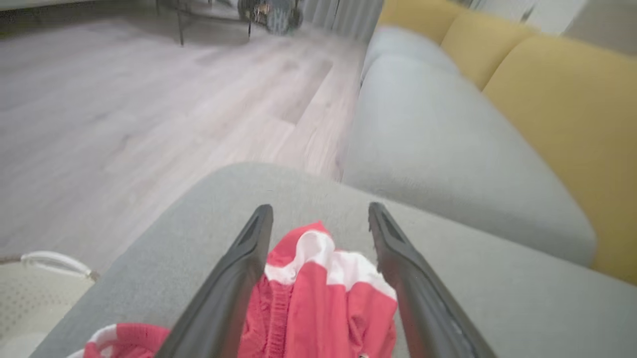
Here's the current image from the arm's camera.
The camera's distance to the spot at 478,125 comes out to 70.8 centimeters.
The camera's distance to the spot at 385,181 comes out to 49.8 centimeters.
The camera's distance to the spot at 372,301 comes out to 19.5 centimeters.
The camera's distance to the spot at 286,104 comes out to 130.5 centimeters.
The camera's distance to the spot at 271,49 comes out to 191.8 centimeters.
The camera's distance to the spot at 292,112 comes out to 124.9 centimeters.
Along the camera's viewing axis, the spot at 530,166 is 61.3 centimeters out.
